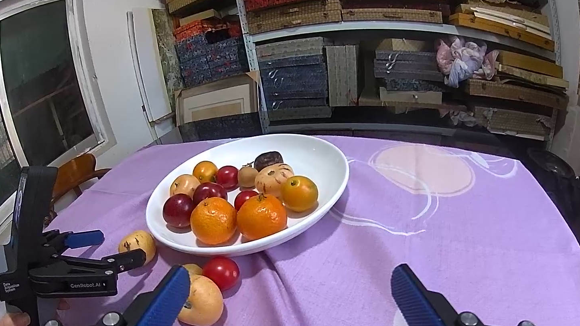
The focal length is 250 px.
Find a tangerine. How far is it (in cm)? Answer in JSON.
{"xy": [263, 214], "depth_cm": 21.5}
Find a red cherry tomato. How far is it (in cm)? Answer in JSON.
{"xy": [221, 270], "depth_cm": 19.1}
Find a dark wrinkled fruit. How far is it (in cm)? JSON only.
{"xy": [268, 156], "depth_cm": 33.8}
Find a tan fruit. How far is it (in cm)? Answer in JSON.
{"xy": [203, 308], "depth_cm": 15.8}
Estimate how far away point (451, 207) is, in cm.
24.1
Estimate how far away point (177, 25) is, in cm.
135.1
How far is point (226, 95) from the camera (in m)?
1.37
